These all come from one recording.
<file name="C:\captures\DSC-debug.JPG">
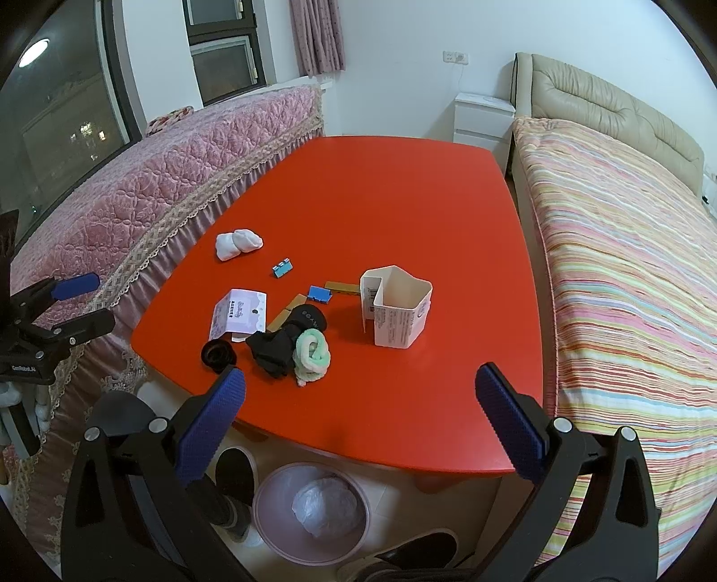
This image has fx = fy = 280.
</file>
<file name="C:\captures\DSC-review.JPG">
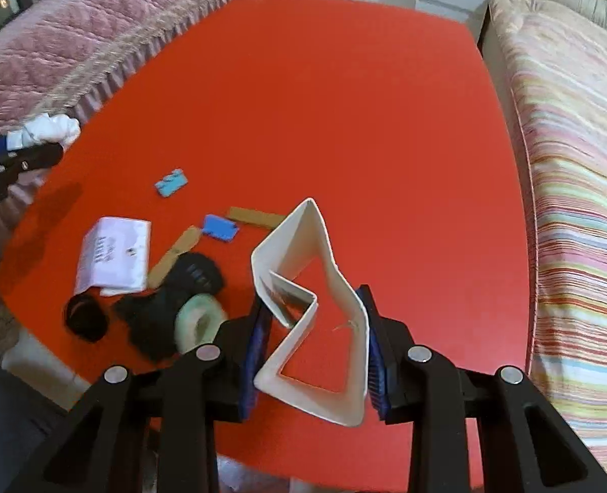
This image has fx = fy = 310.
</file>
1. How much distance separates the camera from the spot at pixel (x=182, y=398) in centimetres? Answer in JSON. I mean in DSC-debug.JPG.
{"answer_cm": 53.7}
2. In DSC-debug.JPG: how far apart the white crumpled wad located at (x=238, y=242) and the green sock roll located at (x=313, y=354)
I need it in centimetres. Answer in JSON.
{"answer_cm": 22.3}
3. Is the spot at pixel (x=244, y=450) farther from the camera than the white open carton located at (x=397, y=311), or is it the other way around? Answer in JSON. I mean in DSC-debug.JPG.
{"answer": "spot at pixel (x=244, y=450)"}
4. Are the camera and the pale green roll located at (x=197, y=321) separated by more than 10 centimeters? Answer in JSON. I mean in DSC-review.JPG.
{"answer": true}
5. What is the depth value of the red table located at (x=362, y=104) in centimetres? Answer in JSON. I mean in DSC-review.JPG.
{"answer_cm": 31.4}
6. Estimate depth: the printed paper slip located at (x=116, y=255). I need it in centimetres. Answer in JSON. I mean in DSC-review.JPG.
{"answer_cm": 22.0}
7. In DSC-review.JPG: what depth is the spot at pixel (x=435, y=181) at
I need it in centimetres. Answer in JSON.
{"answer_cm": 26.2}
